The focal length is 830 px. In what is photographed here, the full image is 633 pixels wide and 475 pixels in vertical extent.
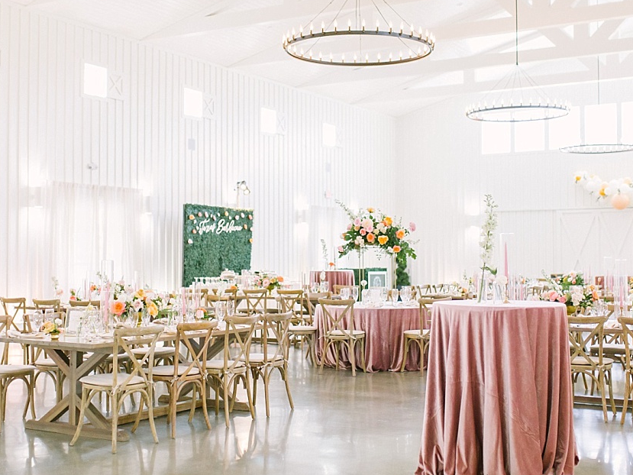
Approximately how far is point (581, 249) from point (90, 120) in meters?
11.4

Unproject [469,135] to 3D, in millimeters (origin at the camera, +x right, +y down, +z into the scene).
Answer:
(3686, -2448, 19926)

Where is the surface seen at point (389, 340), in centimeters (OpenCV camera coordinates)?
(83, 119, 954)

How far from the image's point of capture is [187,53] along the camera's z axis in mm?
14216

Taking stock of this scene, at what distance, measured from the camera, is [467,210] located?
1985 centimetres

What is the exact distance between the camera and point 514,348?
4621 mm

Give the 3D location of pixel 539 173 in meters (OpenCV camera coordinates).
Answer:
(5.13, -1.47, 19.10)

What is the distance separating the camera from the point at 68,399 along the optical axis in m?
6.33

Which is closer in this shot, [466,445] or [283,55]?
[466,445]

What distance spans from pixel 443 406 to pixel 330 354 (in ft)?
16.6

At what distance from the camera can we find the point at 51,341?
613 centimetres

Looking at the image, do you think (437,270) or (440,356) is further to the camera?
(437,270)

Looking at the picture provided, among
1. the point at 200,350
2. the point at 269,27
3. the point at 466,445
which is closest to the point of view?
the point at 466,445

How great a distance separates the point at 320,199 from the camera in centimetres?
1772

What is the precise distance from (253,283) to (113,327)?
21.9ft

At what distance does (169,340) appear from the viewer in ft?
21.5

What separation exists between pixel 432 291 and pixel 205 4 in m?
5.62

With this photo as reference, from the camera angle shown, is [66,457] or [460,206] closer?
[66,457]

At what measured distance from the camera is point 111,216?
42.3 ft

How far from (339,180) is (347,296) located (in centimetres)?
792

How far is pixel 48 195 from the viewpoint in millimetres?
11842

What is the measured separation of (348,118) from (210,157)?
4.96m

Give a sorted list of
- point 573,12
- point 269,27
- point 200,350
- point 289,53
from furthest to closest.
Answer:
point 269,27 → point 573,12 → point 289,53 → point 200,350
